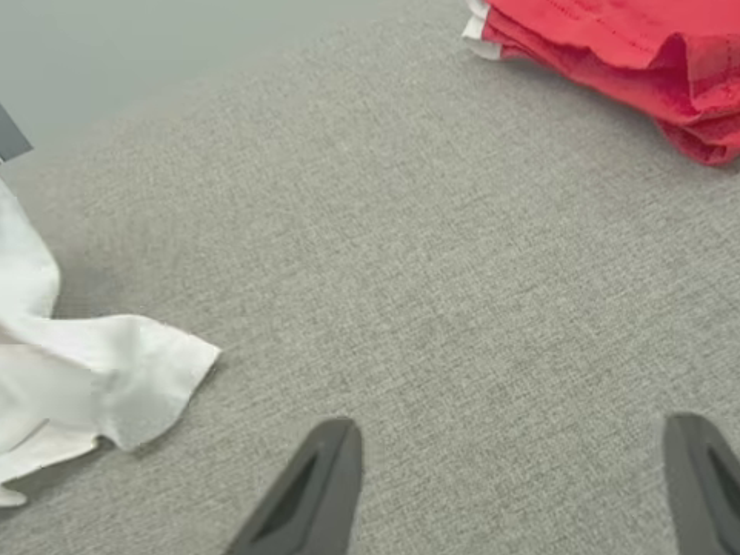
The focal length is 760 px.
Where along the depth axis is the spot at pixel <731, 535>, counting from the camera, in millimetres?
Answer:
roughly 76 millimetres
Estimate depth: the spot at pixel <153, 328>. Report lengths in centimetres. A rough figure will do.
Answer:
roughly 23 centimetres
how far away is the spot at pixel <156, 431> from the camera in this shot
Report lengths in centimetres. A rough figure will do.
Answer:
roughly 22 centimetres
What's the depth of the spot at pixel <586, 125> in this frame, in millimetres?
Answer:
roughly 270 millimetres
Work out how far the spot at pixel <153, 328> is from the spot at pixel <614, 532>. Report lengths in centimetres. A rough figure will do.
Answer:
roughly 14 centimetres
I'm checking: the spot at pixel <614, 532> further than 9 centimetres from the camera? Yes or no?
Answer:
yes
